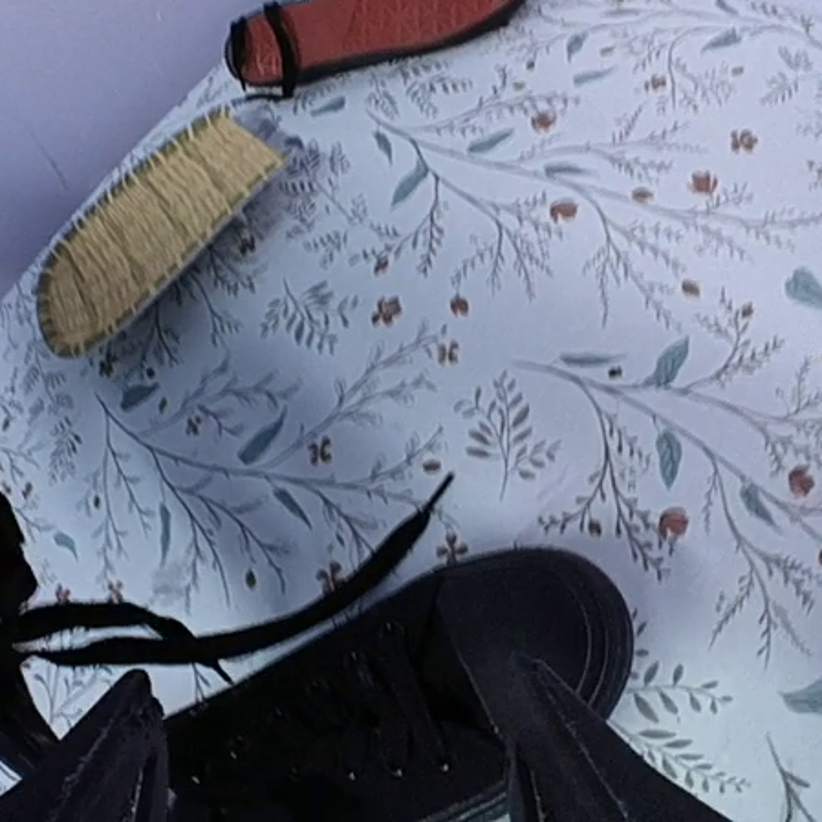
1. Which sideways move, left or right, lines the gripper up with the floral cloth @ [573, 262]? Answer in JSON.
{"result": "right"}
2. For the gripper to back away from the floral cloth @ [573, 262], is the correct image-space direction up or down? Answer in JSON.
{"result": "down"}
